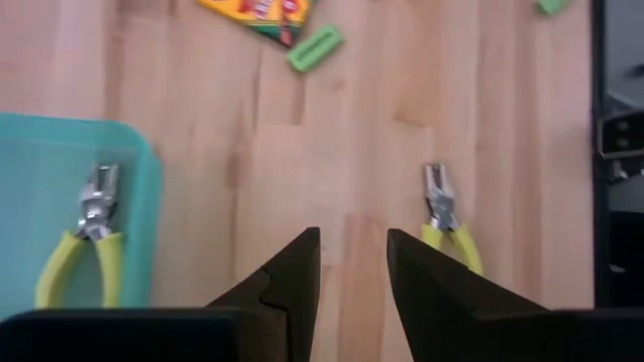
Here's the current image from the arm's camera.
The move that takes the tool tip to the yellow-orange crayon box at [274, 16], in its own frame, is 58 millimetres left, 99 millimetres up and 238 millimetres forward.
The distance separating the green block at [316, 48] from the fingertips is 245 millimetres.
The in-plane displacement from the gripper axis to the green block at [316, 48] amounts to 19 millimetres left and 71 millimetres up.
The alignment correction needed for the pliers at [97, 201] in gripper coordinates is 195 millimetres left and 47 millimetres down.
